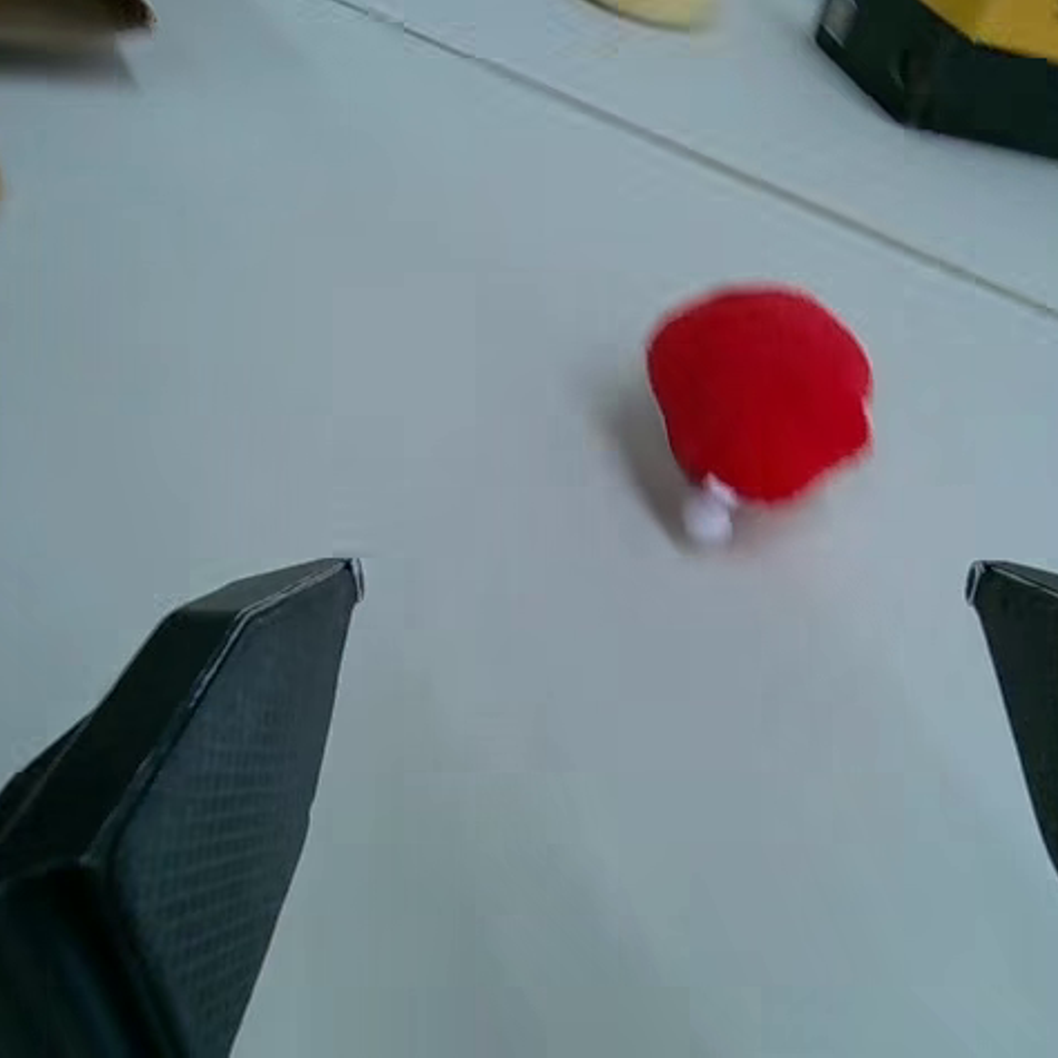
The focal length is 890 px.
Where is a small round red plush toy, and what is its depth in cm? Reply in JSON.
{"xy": [760, 376], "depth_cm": 20.0}
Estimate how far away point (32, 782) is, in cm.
5.9
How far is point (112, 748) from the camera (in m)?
0.060
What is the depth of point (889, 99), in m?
0.482
